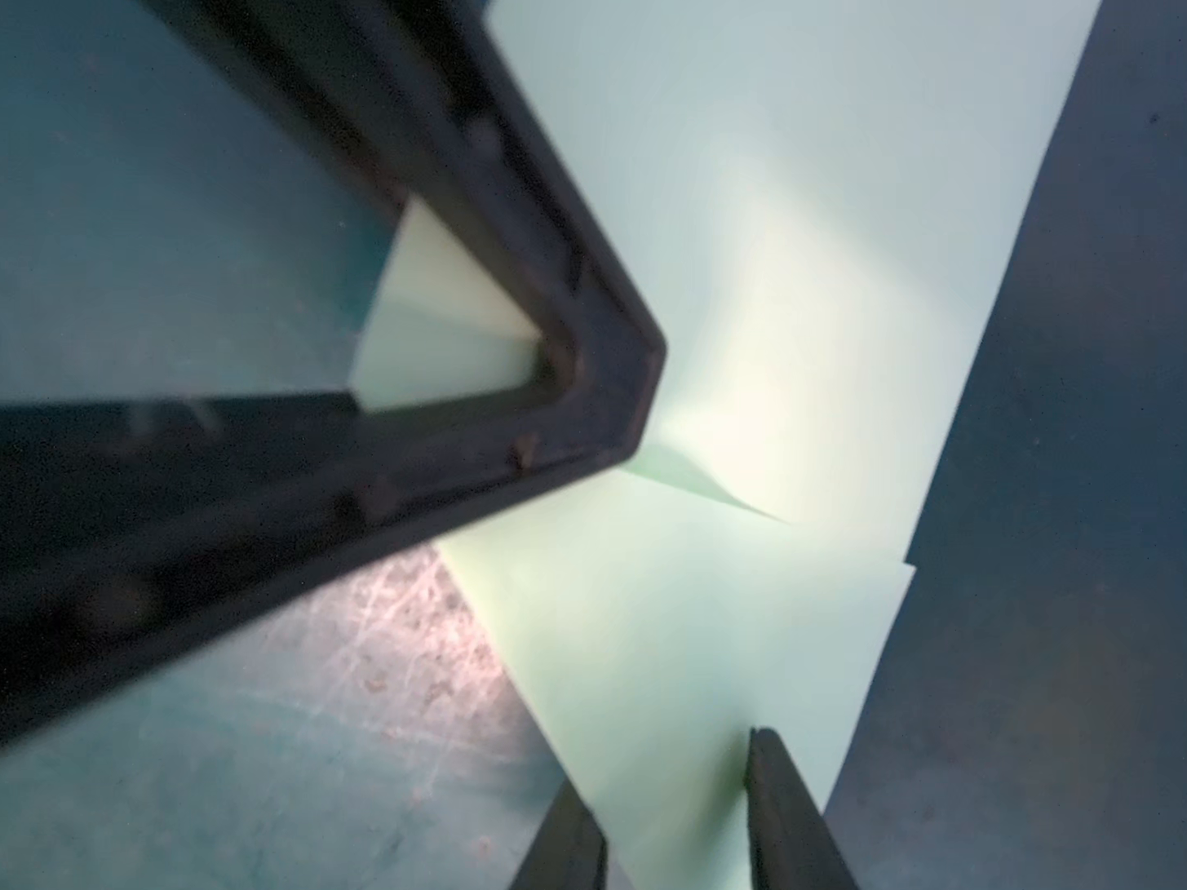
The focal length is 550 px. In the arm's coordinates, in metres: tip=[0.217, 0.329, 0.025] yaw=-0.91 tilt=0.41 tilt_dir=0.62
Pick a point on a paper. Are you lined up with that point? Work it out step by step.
Paper: at (768, 340)
Going straight down, the gripper lands at: (658, 733)
Error right in the picture ~ 0.019 m
Error up in the picture ~ 0.069 m
Picture right, in the arm's axes = (cos(yaw), sin(yaw)) = (cos(-0.91), sin(-0.91)) = (0.614, -0.790)
Picture up, in the arm's axes = (-sin(yaw), cos(yaw)) = (0.790, 0.614)
Move = error right * picture right + error up * picture up = 0.019 * (0.614, -0.790) + 0.069 * (0.790, 0.614) = (0.066, 0.027) m
Goal = tip + move = (0.217, 0.329) + (0.066, 0.027) = (0.283, 0.356) m
Length of the move = sqrt(0.066**2 + 0.027**2) = 0.071 m
Lined up (within 0.02 m)? 0.071 >= 0.02, so no
